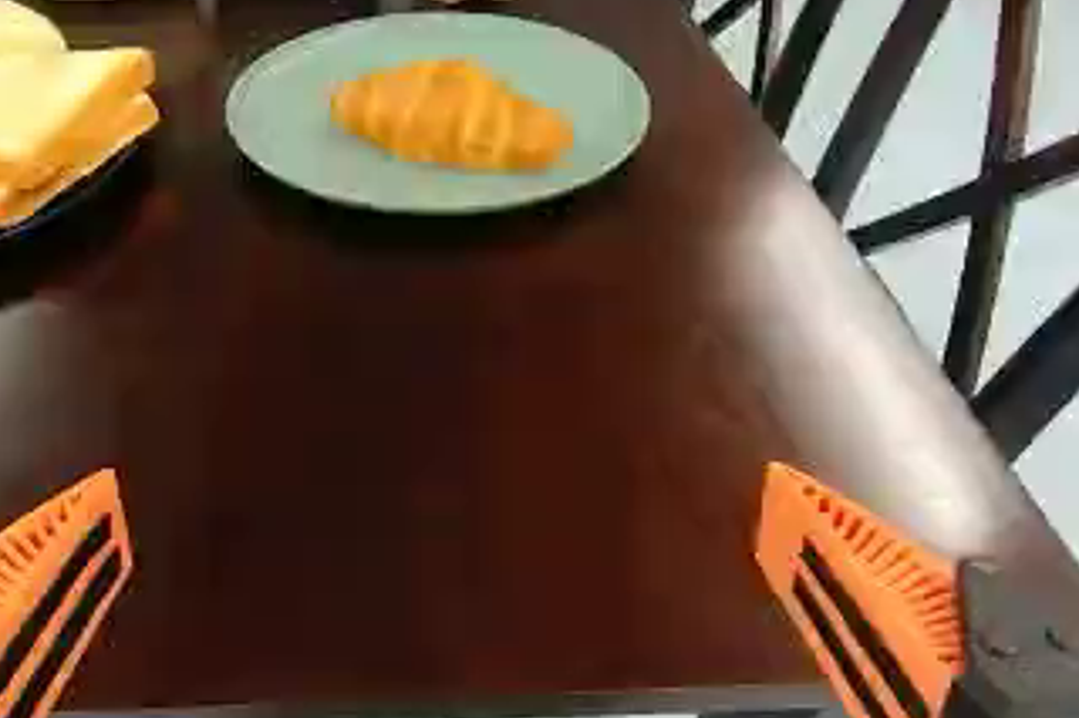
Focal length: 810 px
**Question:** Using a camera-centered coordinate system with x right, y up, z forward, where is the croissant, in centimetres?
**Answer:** (0.5, 10.6, 43.8)

